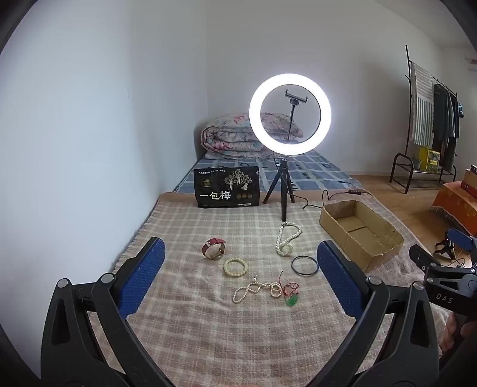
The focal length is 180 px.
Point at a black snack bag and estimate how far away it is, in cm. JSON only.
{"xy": [221, 186], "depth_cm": 65.4}
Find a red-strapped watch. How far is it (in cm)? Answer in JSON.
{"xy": [217, 243], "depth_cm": 43.3}
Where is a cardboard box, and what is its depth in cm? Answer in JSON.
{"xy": [368, 239], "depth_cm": 44.4}
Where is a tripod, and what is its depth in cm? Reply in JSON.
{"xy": [283, 175], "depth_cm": 60.2}
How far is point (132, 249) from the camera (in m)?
0.44
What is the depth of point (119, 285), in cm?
6.1
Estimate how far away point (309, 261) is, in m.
0.41
